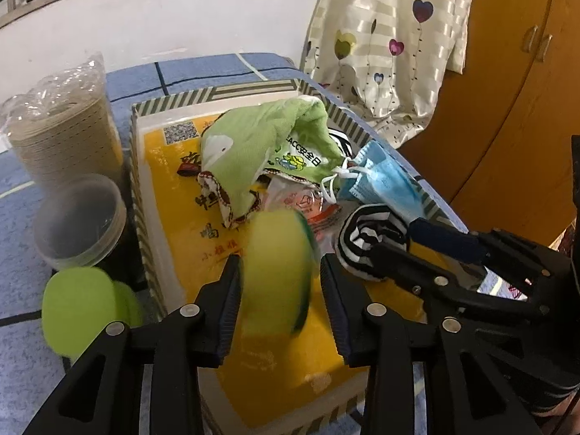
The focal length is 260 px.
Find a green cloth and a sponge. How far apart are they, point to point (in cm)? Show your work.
Green cloth: pixel (281, 137), depth: about 16.6 cm
Sponge: pixel (279, 262), depth: about 9.5 cm
Offset across the image: about 6.4 cm
Depth offset = 16.6 - 9.5 = 7.1 cm
Total distance = sqrt(offset across the image^2 + depth offset^2) = sqrt(6.4^2 + 7.1^2) = 9.6 cm
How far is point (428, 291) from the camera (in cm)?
10.0
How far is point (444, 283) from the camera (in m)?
0.10
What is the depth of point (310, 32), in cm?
57.5
